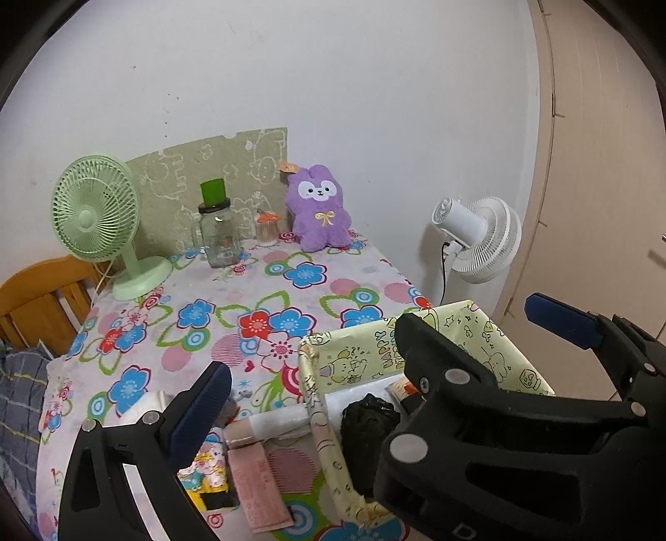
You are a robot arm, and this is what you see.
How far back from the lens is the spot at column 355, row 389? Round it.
11 inches, roughly.
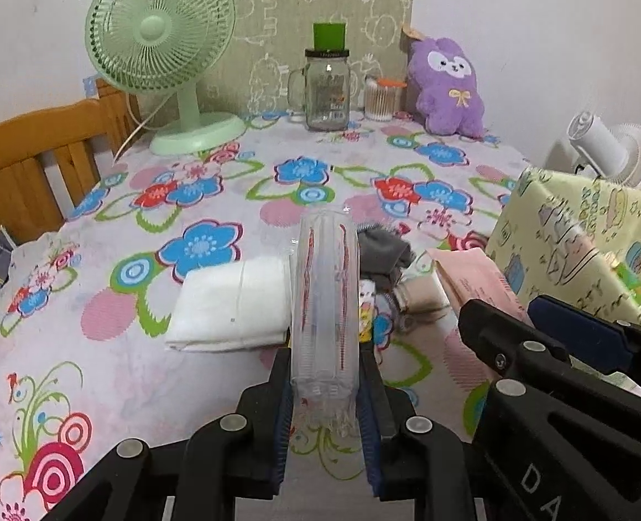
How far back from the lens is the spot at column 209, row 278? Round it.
9 inches, roughly.
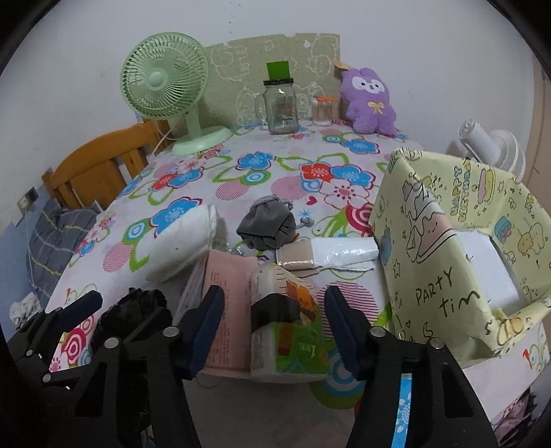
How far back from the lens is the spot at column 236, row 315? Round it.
5 inches, roughly.
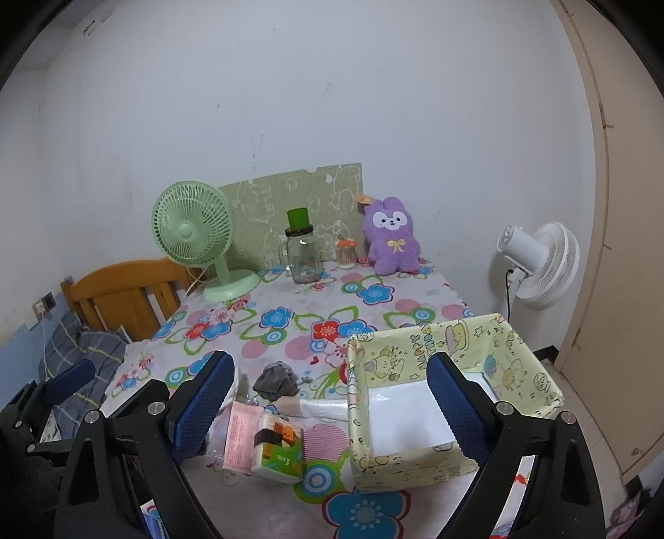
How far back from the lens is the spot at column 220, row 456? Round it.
10 inches, roughly.
